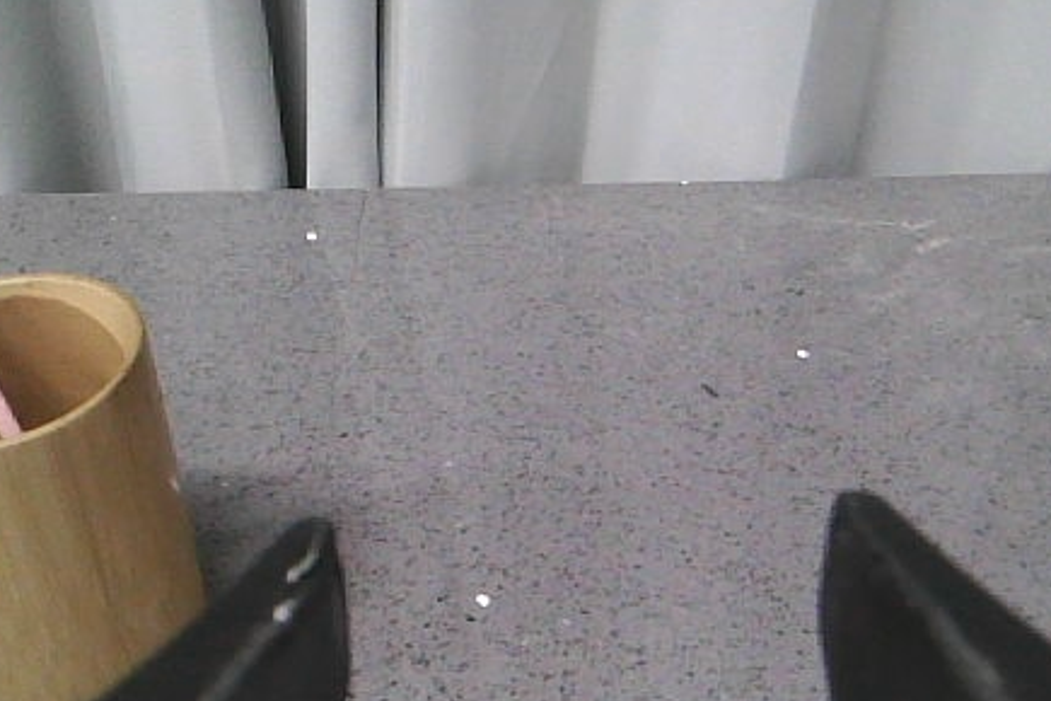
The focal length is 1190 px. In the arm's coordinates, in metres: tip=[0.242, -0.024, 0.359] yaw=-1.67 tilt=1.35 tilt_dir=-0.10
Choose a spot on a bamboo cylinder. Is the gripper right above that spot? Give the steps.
Bamboo cylinder: pixel (47, 545)
Where the gripper would land: below the image
Offset right in the image ≈ -0.152 m
Offset up in the image ≈ 0.152 m
Image right, in the arm's axes = (cos(yaw), sin(yaw)) = (cos(-1.67), sin(-1.67)) = (-0.099, -0.995)
Image up, in the arm's axes = (-sin(yaw), cos(yaw)) = (0.995, -0.099)
Move = offset right * image right + offset up * image up = -0.152 * (-0.099, -0.995) + 0.152 * (0.995, -0.099) = (0.166, 0.136) m
Target = tip + move = (0.242, -0.024) + (0.166, 0.136) = (0.408, 0.112) m
Distance to move = sqrt(0.166^2 + 0.136^2) = 0.215 m
Lined up (within 0.02 m)? 0.215 >= 0.02, so no
